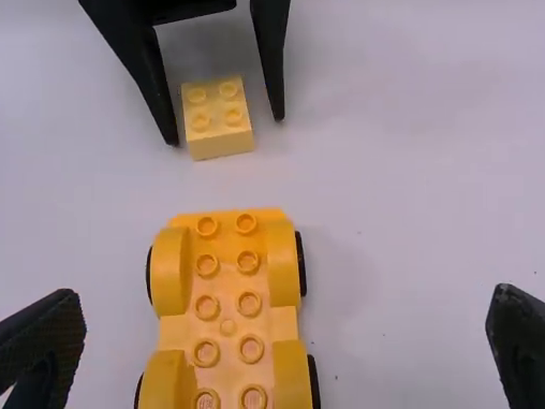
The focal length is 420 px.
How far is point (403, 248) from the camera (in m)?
0.191
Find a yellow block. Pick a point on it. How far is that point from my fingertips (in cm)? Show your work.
Where the fingertips would meet: at (284, 310), depth ≈ 9.5 cm
Yellow block: at (214, 105), depth ≈ 21.4 cm
Ahead = object depth - fingertip depth = 21.4 - 9.5 = 11.9 cm
Right of the fingertips ≈ -3.5 cm
Down from the fingertips ≈ -6.0 cm
Straight-line distance = √(ahead² + right² + down²) = √(11.9² + (-3.5)² + (-6.0)²) = 13.8 cm
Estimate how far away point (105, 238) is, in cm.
19.6
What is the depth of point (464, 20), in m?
0.272
